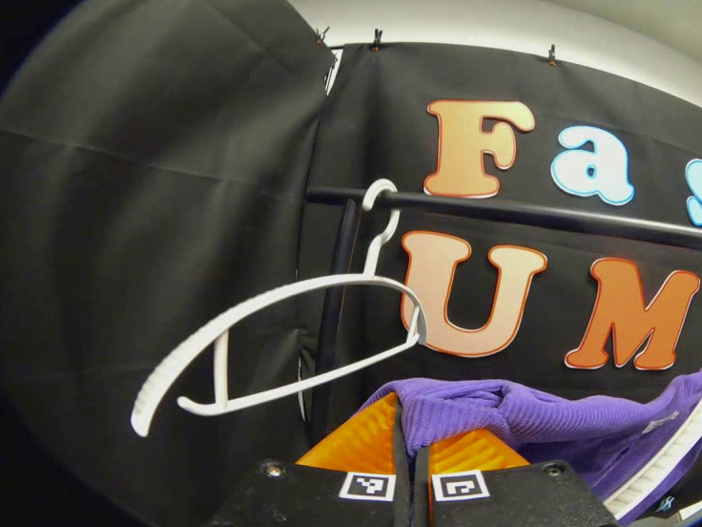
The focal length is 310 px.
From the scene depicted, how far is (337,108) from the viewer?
877 mm

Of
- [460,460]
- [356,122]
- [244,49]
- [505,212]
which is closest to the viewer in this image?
[460,460]

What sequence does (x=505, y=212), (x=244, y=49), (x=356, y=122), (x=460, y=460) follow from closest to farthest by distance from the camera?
1. (x=460, y=460)
2. (x=505, y=212)
3. (x=244, y=49)
4. (x=356, y=122)

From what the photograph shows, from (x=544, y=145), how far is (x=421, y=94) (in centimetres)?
40.4

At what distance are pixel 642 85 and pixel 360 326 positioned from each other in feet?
4.337

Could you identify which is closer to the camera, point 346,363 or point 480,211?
point 480,211

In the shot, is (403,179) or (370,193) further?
(403,179)

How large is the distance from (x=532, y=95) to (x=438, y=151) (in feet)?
1.202

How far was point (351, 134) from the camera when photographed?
84.7 centimetres

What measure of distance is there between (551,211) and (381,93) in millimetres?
856

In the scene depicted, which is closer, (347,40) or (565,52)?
(565,52)

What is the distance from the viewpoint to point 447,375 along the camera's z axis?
69.7cm

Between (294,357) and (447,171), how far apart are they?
72.7 centimetres

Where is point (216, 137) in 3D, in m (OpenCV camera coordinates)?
(-0.307, -0.296, 0.571)

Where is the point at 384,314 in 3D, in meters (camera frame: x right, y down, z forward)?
(0.086, 0.154, 0.794)

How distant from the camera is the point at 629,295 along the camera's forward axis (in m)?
0.505

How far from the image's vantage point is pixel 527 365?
1.999ft

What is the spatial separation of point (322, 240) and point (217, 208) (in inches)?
12.74

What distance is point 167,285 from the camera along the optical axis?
0.513 m

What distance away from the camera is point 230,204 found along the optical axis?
2.109ft

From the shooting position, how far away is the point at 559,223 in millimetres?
182

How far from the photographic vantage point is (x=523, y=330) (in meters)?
0.616

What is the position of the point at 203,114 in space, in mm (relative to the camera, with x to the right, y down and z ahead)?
(-329, -337, 517)
